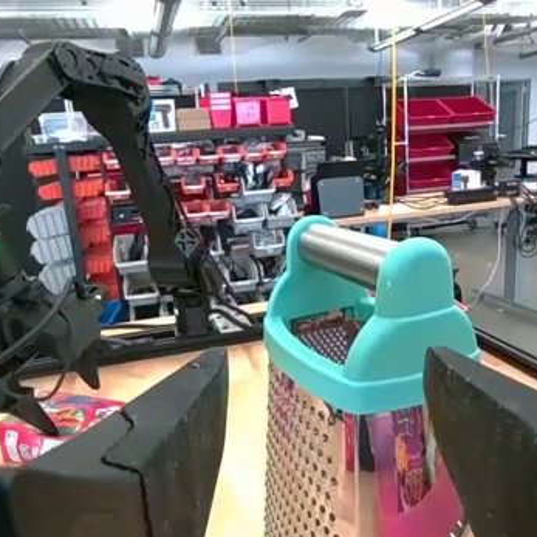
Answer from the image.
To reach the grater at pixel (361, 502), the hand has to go right.
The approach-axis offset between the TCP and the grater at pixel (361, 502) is 76 millimetres.
